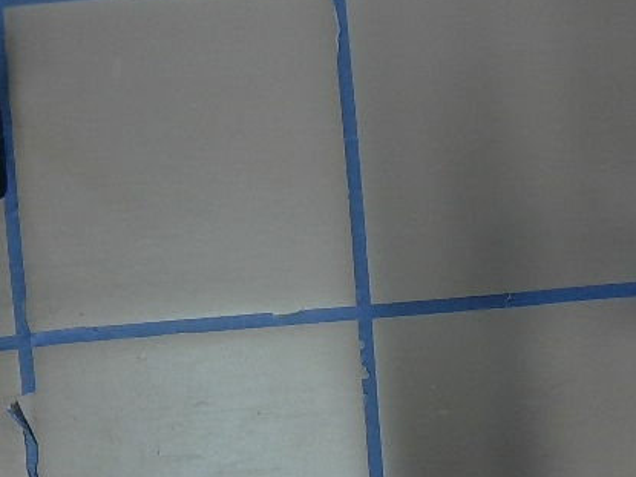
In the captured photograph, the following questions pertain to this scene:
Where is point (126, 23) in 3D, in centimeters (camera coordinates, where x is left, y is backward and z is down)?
(13.3, -50.6, -14.9)

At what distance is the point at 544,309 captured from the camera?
1.583ft

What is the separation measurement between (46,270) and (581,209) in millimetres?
375

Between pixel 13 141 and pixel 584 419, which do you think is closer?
pixel 584 419

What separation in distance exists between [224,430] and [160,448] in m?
0.047

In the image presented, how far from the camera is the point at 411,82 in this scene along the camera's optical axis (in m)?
0.492

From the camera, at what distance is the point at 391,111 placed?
0.493 m

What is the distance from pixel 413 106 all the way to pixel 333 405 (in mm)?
215

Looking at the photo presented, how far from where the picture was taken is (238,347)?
0.496 metres

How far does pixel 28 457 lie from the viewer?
50.4 centimetres

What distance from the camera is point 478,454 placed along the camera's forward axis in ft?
1.585

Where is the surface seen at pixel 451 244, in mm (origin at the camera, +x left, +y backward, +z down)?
(-92, -488, 4)

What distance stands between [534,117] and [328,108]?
142mm

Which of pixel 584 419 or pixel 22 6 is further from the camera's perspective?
pixel 22 6

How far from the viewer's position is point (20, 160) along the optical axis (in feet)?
1.670

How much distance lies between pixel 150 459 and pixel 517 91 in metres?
0.362

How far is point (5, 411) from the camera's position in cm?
50.6

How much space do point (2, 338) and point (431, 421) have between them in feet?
1.008

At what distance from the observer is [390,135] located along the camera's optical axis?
1.616ft

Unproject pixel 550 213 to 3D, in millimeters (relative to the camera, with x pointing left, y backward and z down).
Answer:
(-161, -484, -17)
